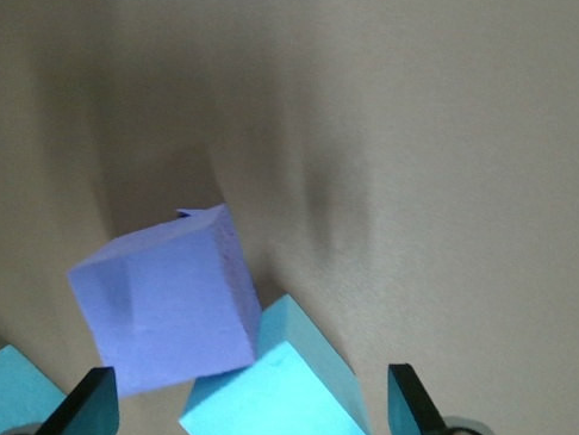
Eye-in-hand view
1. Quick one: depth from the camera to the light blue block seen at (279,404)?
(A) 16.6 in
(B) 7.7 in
B
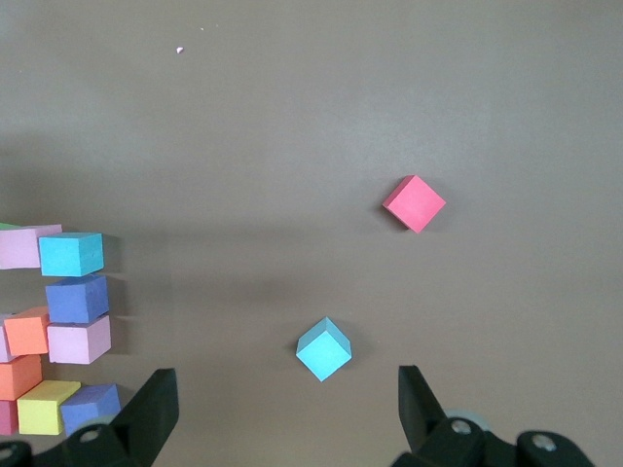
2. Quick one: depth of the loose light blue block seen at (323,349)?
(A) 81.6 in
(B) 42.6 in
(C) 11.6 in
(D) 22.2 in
D
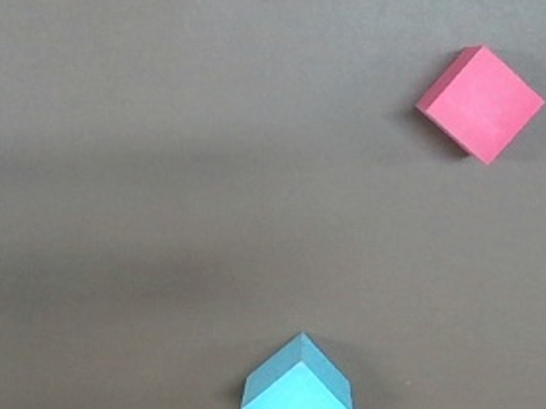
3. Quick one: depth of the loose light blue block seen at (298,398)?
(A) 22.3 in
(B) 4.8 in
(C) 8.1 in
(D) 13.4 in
A
